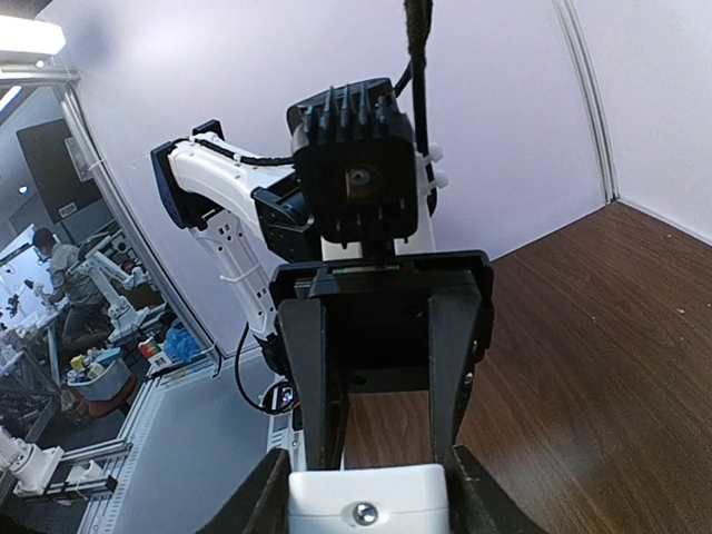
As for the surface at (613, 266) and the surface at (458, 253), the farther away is the surface at (613, 266).
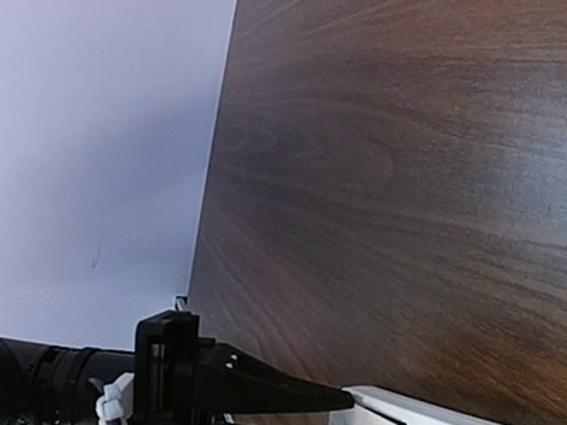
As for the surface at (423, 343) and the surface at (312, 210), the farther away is the surface at (312, 210).
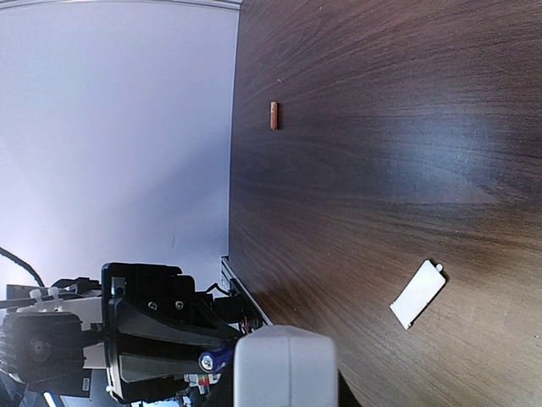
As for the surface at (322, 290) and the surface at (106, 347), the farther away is the surface at (322, 290).
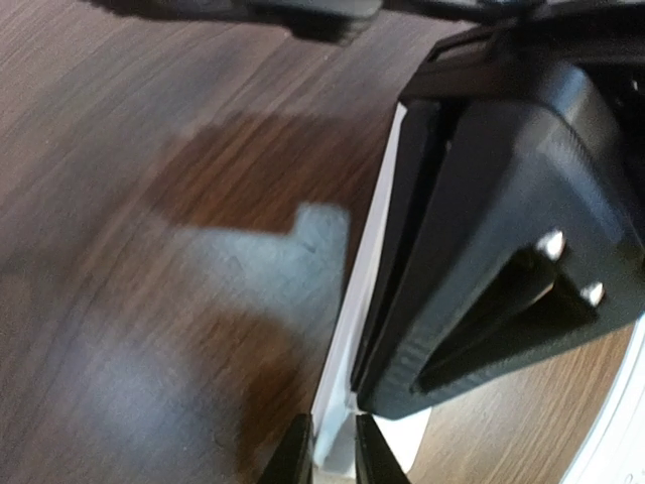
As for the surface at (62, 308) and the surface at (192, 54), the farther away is the surface at (192, 54).
